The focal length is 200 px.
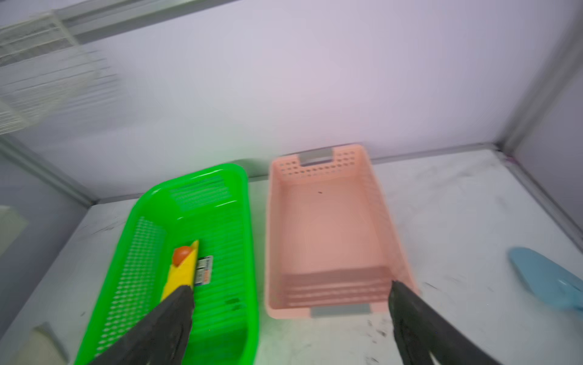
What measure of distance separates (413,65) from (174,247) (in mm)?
609

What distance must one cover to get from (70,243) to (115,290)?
0.353m

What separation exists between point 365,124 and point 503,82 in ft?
0.836

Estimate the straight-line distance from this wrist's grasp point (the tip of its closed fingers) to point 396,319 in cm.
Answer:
4.9

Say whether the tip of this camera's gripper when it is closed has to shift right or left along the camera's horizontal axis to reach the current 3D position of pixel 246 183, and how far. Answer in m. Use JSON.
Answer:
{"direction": "left", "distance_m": 0.086}

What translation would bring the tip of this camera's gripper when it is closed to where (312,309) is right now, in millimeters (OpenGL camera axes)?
(34, -118, -183)

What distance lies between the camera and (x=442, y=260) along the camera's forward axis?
35.6 cm

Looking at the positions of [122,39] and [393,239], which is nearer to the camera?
[393,239]

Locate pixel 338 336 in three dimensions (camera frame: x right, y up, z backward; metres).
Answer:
(0.079, -0.234, -0.320)

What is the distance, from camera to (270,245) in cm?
35.2

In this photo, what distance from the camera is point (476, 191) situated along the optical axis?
421mm

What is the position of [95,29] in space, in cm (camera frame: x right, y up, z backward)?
(-32.3, 23.1, -34.3)

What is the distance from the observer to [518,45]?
0.346 meters

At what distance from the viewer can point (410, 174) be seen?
475mm

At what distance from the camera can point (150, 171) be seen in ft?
1.897

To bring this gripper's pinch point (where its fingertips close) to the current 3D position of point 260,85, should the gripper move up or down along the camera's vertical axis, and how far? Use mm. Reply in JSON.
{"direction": "up", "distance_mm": 220}

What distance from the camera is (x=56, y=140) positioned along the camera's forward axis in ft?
1.696

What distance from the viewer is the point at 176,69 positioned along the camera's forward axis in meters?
0.387

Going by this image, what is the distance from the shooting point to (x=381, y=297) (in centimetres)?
33.9

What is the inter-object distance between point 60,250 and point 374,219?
83.4 cm

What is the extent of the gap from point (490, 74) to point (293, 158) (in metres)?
0.398

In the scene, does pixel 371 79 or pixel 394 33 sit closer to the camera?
pixel 394 33

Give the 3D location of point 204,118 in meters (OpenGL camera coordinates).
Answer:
(-0.187, 0.123, -0.458)

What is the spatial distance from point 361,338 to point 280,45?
1.526 feet
